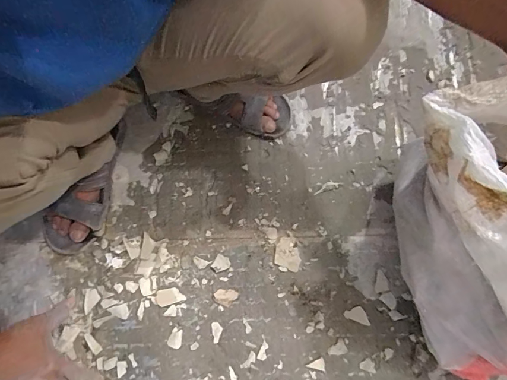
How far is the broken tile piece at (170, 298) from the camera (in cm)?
60.1
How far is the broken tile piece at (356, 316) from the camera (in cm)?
59.1
